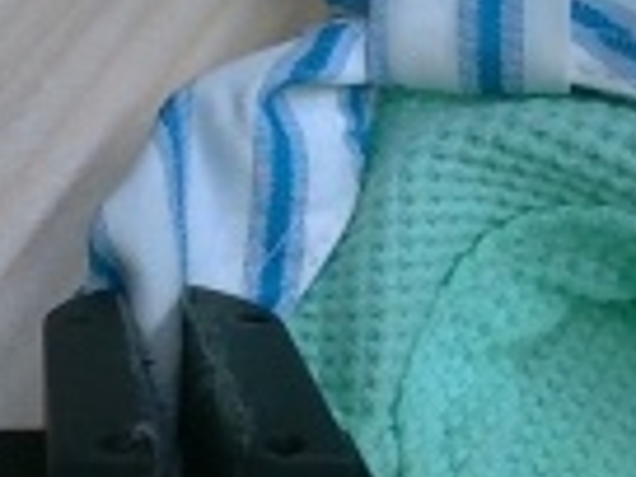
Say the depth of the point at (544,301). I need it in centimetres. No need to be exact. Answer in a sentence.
The distance from the camera to the point at (544,301) is 13 cm.

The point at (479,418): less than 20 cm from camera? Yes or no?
yes

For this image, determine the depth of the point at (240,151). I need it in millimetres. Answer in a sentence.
The z-distance from the camera to the point at (240,151) is 102 mm.

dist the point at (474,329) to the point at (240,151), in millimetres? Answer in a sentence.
The distance from the point at (474,329) to the point at (240,151) is 38 mm.

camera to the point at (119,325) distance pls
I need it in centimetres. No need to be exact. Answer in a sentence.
From where the picture was taken, the point at (119,325) is about 9 cm away.

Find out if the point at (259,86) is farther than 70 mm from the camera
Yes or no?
yes

